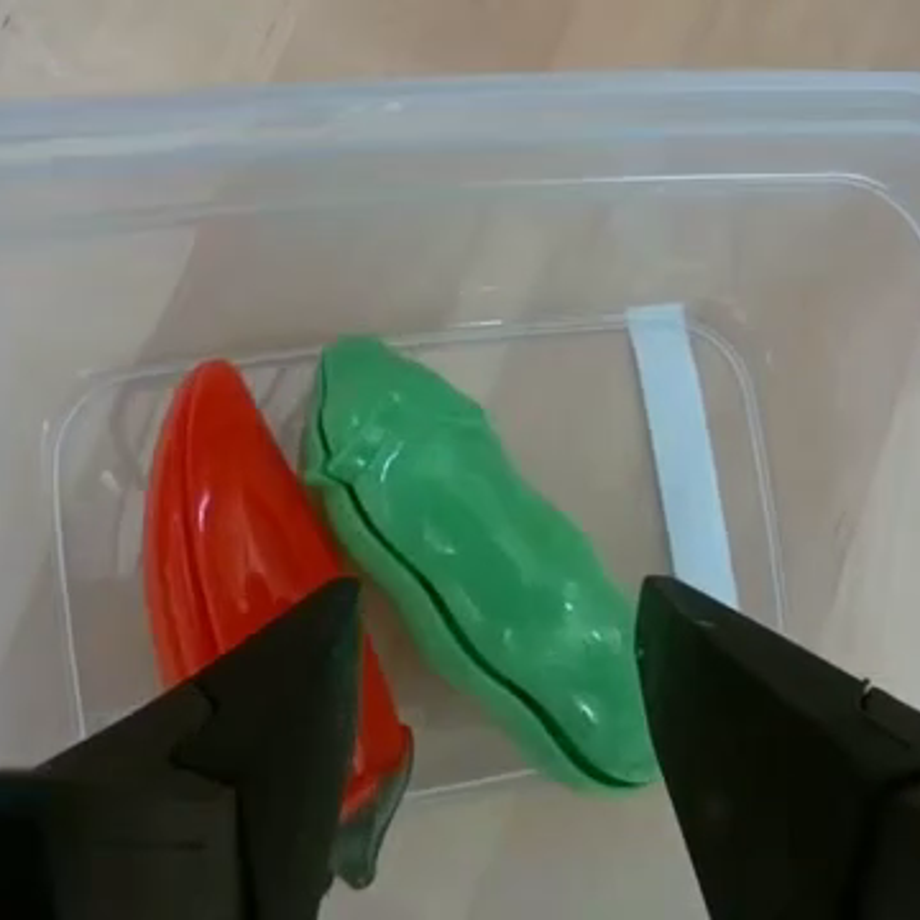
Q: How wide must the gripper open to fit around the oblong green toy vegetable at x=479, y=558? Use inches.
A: approx. 1 in
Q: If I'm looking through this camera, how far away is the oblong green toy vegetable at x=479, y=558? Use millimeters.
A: approx. 122 mm
